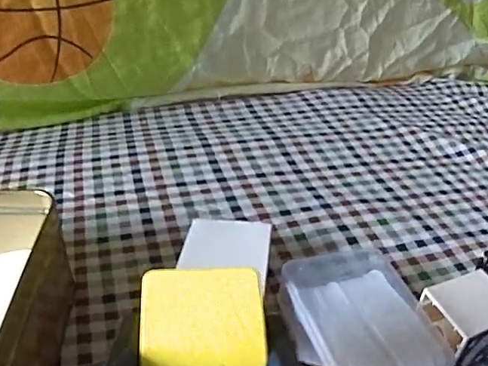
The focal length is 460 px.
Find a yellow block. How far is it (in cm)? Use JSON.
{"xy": [200, 318], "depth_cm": 10.6}
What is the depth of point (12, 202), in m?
0.21
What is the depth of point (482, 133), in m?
0.38
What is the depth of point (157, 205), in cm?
29.0
